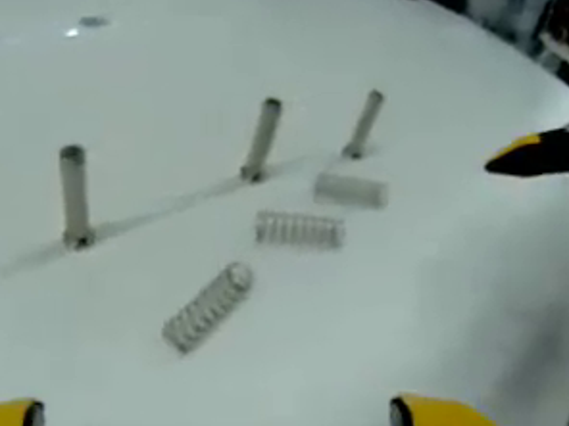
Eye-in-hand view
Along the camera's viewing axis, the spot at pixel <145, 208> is 22.7 cm out.
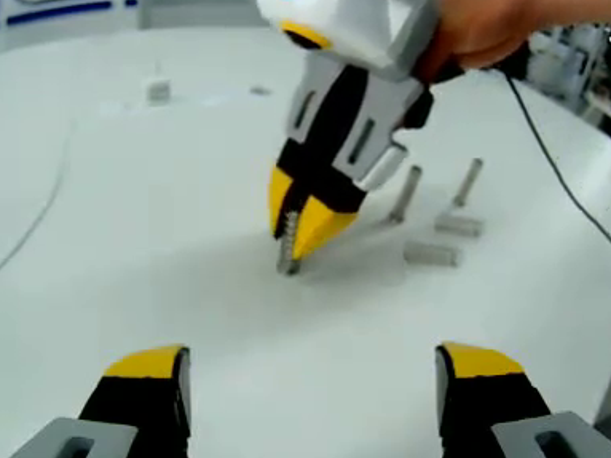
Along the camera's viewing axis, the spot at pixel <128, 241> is 24.0 cm out.
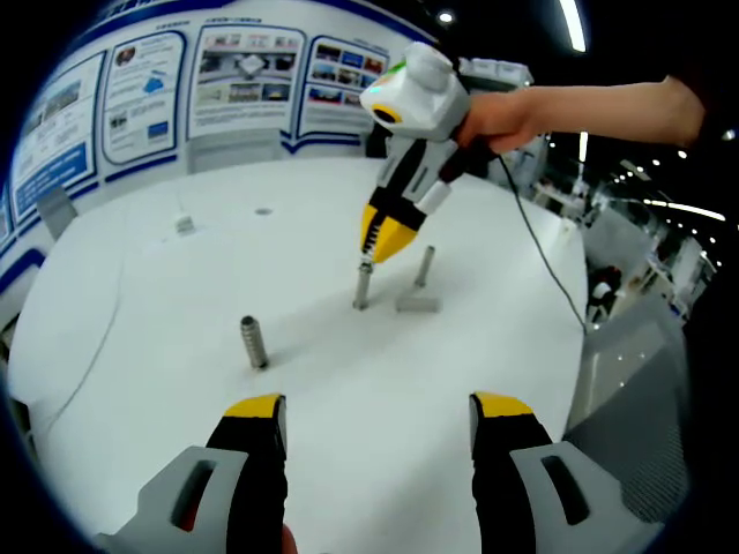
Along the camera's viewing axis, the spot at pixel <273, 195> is 54.5 cm out.
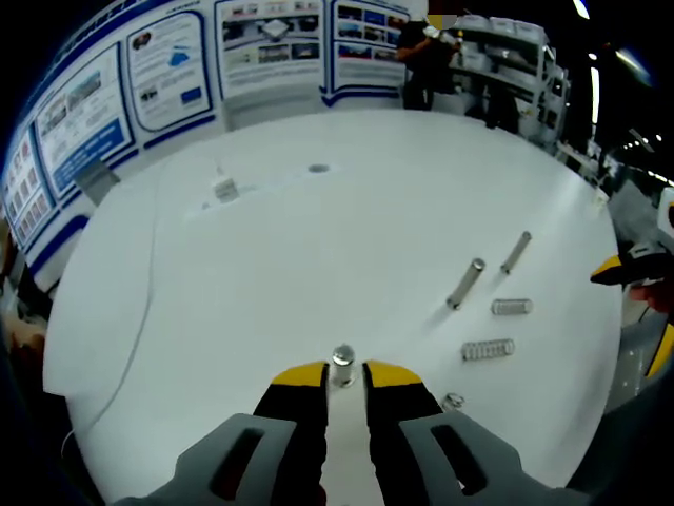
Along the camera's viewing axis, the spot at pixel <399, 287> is 20.9 cm out.
